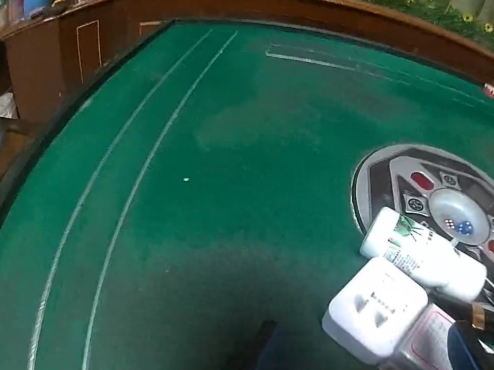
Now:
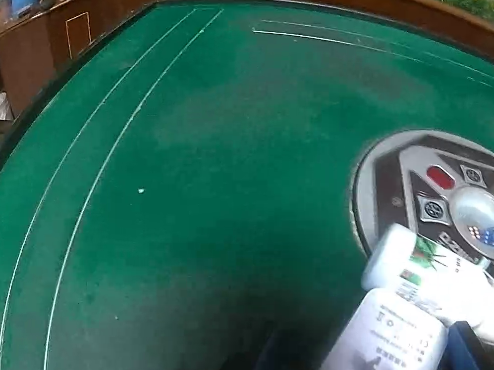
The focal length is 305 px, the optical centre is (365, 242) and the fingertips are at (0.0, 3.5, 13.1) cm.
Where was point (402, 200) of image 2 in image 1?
[390, 196]
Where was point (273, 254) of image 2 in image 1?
[290, 231]
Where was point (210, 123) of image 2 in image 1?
[236, 131]
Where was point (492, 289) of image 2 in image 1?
[458, 258]
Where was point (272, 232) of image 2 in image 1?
[289, 215]
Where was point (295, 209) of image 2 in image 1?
[308, 199]
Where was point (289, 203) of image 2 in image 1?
[302, 194]
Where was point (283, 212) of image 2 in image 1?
[298, 201]
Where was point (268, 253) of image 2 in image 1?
[286, 230]
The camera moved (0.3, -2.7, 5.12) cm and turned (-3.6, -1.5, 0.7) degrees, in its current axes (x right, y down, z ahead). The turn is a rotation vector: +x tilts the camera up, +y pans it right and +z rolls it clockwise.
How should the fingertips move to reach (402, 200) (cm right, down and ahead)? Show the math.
Match in image 1: (390, 196)
Lens distortion: small
Without the rotation = (390, 196) rotated by (3.6, 1.5, -0.7) degrees = (398, 176)
Disparity in y = 176 - 200 = -24 px
Pixels from centre = 176 - 242 = -66 px
Depth = (focal length * move down - pixels from centre * move ahead) / disparity = (305 * (-2.7) - (-66) * 5.12) / (-24) = (-823.5 - (-337.92)) / (-24) = -485.58 / (-24) = 20.2 cm
Right of the camera = (x - centre x) * depth / focal length = (402 - 365) * 20.2 / 305 = 2.5 cm
Down from the camera = (y - centre y) * depth / focal length = (200 - 242) * 20.2 / 305 = -2.8 cm
From the fingertips = (right, down, depth) - fingertips = (2.5, -2.8, 20.2) - (0.0, 3.5, 13.1) = (2.5, -6.3, 7.1) cm
Between the fingers? no
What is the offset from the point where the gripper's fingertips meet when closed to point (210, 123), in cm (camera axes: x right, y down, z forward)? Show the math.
Match in image 1: (236, 131)
Lens distortion: too large to triangulate
Estimated depth: about 18.4 cm
Right of the camera: about -11.0 cm
Down from the camera: about -8.4 cm
From the fingertips = (right, down, depth) - fingertips = (-11.0, -8.4, 18.4) - (0.0, 3.5, 13.1) = (-11.0, -11.9, 5.3) cm
Between the fingers? no
